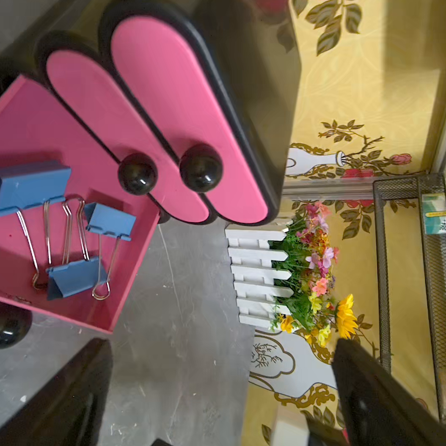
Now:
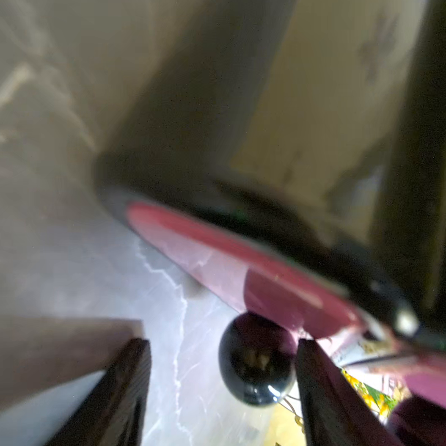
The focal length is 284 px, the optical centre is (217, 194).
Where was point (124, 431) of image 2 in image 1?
on the gripper
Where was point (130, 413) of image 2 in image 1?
on the gripper
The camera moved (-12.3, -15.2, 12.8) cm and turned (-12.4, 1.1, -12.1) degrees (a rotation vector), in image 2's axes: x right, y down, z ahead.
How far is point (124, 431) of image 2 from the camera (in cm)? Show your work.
Match in image 1: it moves with the camera, so can't triangulate
Estimated depth ≈ 7.6 cm
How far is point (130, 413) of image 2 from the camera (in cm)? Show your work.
Match in image 1: it moves with the camera, so can't triangulate
Estimated depth ≈ 7.8 cm
